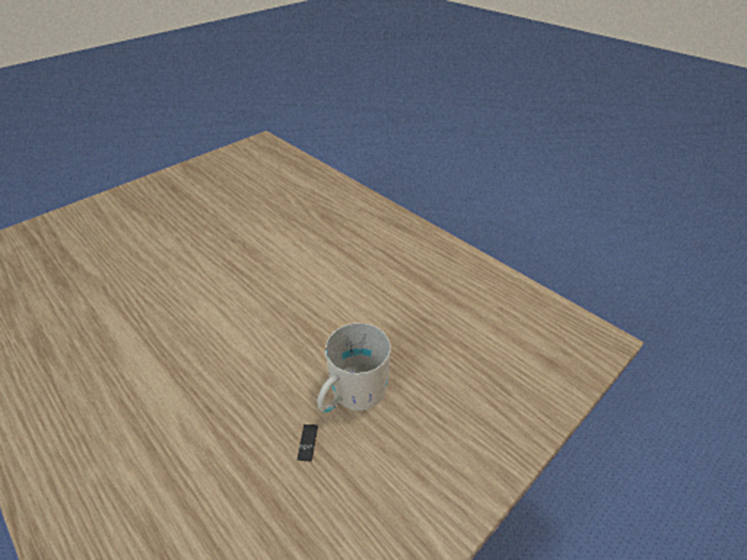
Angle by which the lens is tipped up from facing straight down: 47 deg
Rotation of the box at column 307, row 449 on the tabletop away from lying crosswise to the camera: 86 deg
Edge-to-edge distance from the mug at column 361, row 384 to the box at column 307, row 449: 25 millimetres
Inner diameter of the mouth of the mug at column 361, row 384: 89 millimetres
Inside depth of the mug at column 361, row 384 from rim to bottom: 94 millimetres
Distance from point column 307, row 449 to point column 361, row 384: 117 millimetres
